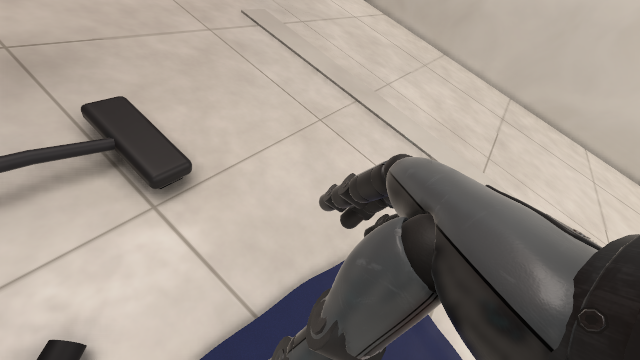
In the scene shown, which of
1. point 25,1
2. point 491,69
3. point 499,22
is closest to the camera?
point 25,1

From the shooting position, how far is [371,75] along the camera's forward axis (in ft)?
3.741

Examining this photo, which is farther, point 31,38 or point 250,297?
point 31,38

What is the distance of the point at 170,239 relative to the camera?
0.441 meters

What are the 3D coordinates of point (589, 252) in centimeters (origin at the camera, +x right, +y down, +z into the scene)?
(5.8, 1.5, 5.7)

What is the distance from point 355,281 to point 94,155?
0.581 m

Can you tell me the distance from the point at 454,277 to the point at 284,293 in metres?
0.432

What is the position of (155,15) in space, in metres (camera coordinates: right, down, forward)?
(-0.512, -0.512, 0.837)

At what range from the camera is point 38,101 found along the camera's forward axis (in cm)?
51.1

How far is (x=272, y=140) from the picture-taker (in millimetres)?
674

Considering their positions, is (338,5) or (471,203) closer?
(471,203)

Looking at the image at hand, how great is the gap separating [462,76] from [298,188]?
149.0 centimetres

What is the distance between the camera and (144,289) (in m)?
0.386

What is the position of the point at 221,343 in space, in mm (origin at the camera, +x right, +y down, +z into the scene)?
(-136, 225, 371)

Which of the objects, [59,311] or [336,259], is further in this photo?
[336,259]

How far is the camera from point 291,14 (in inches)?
49.09

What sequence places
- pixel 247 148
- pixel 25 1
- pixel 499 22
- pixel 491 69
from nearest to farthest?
pixel 247 148
pixel 25 1
pixel 499 22
pixel 491 69

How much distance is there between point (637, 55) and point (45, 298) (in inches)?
88.69

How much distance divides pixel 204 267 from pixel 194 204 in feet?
0.401

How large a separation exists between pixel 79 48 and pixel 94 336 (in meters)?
0.653

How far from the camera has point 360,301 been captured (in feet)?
0.282

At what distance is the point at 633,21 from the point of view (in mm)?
1266

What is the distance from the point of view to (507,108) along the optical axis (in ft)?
5.025
